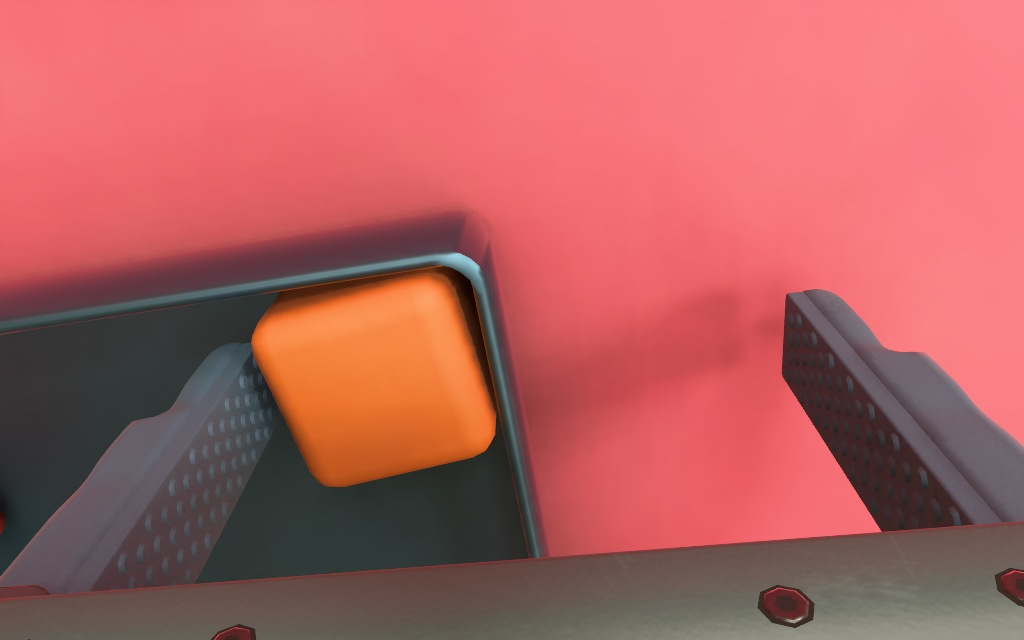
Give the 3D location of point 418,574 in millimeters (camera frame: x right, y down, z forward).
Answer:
(-9, 25, 75)

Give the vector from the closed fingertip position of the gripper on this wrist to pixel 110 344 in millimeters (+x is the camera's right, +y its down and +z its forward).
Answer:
(-97, -2, 15)

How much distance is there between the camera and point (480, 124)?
0.158 m

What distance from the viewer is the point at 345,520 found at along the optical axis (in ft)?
0.655

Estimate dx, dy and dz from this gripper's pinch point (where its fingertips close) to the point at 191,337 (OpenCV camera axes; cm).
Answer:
(-7.7, -0.4, 1.3)

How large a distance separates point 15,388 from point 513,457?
124 mm

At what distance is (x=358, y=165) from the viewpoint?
0.532 feet

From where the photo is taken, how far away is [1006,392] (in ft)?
0.602

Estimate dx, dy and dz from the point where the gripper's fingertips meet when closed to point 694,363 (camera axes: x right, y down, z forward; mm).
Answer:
(41, 2, 18)

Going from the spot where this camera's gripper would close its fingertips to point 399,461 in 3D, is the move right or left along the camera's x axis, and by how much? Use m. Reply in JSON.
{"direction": "left", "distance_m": 0.025}

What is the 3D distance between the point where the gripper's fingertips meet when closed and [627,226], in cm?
3.7

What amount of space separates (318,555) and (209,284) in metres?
0.093

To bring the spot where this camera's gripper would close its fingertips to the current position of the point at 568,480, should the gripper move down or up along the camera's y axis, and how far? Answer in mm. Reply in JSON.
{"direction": "down", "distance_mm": 34}

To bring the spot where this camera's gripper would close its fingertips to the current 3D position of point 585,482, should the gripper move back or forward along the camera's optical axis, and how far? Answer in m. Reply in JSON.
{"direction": "forward", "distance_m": 0.033}

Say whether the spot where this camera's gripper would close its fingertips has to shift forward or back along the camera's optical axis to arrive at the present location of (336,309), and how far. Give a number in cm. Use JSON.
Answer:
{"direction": "back", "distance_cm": 2.5}

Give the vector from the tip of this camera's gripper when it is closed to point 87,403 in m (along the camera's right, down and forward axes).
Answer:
(-0.106, 0.012, 0.022)

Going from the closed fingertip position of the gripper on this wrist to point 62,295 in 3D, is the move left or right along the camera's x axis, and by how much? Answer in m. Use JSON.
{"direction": "left", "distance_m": 0.094}

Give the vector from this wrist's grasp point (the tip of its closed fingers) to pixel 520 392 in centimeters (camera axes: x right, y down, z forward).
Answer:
(0.0, 0.9, 1.2)

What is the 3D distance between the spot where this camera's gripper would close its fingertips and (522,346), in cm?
1.7

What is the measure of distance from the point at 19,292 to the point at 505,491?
0.392ft
